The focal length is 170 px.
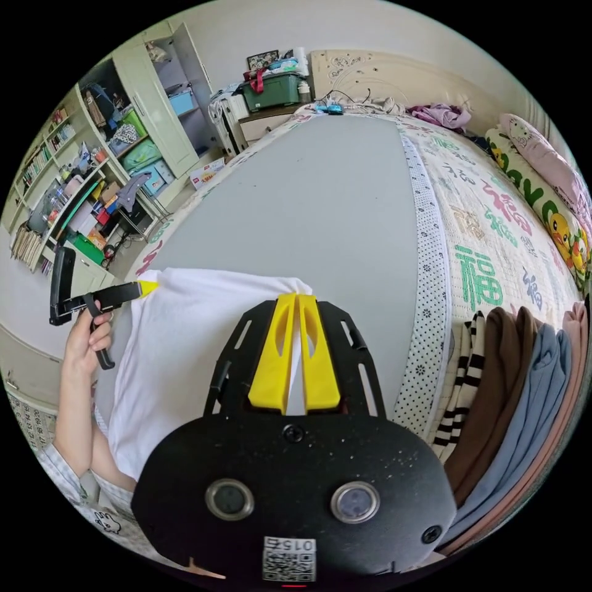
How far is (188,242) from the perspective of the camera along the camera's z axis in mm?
358

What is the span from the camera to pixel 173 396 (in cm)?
20.2

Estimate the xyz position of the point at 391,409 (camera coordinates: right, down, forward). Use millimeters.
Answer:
(112, 126, 165)

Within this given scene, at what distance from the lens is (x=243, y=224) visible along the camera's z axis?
34.1cm

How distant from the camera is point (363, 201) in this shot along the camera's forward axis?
319 mm

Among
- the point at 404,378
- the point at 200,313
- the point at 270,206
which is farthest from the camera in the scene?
the point at 270,206

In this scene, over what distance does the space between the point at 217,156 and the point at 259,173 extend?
10.293ft

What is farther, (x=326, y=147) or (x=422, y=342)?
(x=326, y=147)

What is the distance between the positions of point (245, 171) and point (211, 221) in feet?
0.85

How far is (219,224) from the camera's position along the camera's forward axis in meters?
0.36

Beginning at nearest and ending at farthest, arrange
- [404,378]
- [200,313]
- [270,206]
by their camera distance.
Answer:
[404,378] < [200,313] < [270,206]

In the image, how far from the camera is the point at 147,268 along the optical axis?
0.37m

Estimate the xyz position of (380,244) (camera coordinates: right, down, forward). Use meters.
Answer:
(0.144, -0.100, 0.268)

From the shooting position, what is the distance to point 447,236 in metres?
0.26

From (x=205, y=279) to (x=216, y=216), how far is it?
211 millimetres

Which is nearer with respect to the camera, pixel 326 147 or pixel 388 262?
pixel 388 262

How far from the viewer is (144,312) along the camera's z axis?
10.39 inches

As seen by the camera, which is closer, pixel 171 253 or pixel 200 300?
pixel 200 300

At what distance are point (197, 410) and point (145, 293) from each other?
0.26 meters

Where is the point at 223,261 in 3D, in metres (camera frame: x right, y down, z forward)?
(-0.137, -0.079, 0.306)

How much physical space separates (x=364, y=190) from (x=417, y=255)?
20.3cm

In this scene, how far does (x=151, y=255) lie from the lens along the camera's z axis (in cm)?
40.1

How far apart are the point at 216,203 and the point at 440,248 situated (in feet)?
1.77
